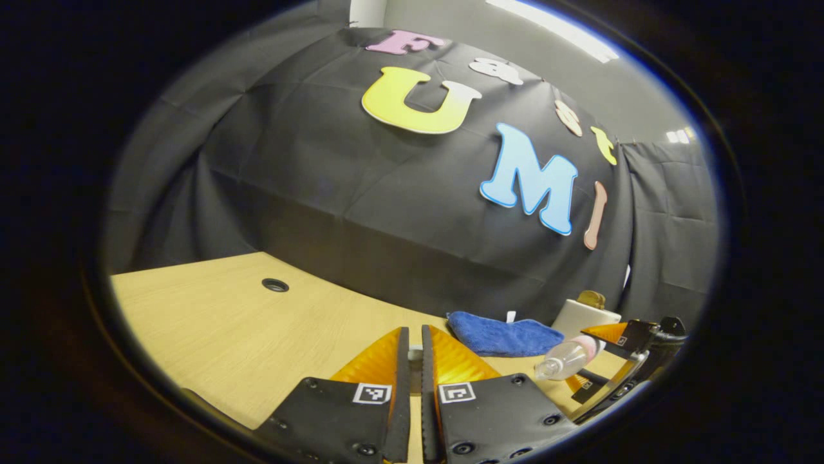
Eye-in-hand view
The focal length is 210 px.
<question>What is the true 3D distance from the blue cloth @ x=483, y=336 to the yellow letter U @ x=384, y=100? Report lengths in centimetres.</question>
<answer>74.5</answer>
